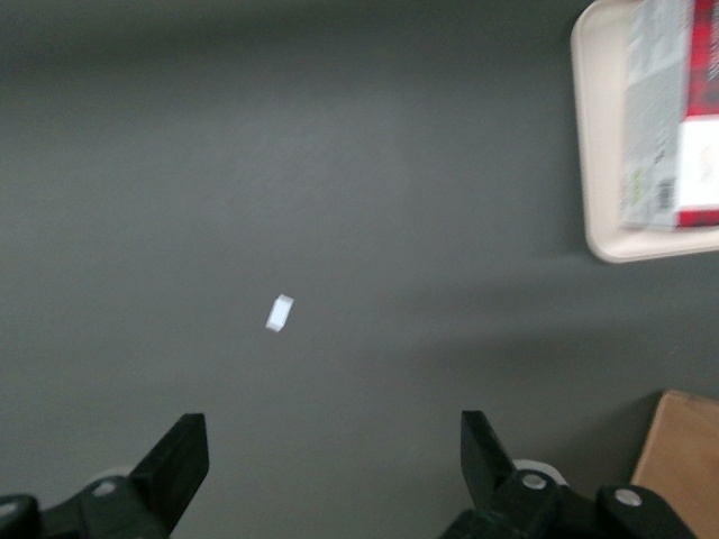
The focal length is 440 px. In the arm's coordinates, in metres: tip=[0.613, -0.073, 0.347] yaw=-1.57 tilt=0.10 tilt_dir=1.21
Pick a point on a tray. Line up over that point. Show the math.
Tray: at (601, 135)
Spot straight below the gripper: (378, 282)
Offset right in the image: about 0.237 m
Offset up in the image: about 0.158 m
Image right, in the arm's axes = (cos(yaw), sin(yaw)) = (cos(-1.57), sin(-1.57)) = (0.001, -1.000)
Image up, in the arm's axes = (-sin(yaw), cos(yaw)) = (1.000, 0.001)
Move = offset right * image right + offset up * image up = 0.237 * (0.001, -1.000) + 0.158 * (1.000, 0.001) = (0.158, -0.237) m
New position = tip + move = (0.613, -0.073) + (0.158, -0.237) = (0.771, -0.310) m
Distance to move = sqrt(0.158^2 + (-0.237)^2) = 0.285 m
Lined up to begin with (within 0.02 m)? 0.285 >= 0.02, so no
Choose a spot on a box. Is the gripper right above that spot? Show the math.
Box: at (669, 112)
Spot straight below the gripper: (378, 282)
Offset right in the image: about 0.261 m
Offset up in the image: about 0.163 m
Image right, in the arm's axes = (cos(yaw), sin(yaw)) = (cos(-1.57), sin(-1.57)) = (0.001, -1.000)
Image up, in the arm's axes = (-sin(yaw), cos(yaw)) = (1.000, 0.001)
Move = offset right * image right + offset up * image up = 0.261 * (0.001, -1.000) + 0.163 * (1.000, 0.001) = (0.163, -0.261) m
New position = tip + move = (0.613, -0.073) + (0.163, -0.261) = (0.776, -0.334) m
Distance to move = sqrt(0.163^2 + (-0.261)^2) = 0.308 m
Lined up (within 0.02 m)? 0.308 >= 0.02, so no
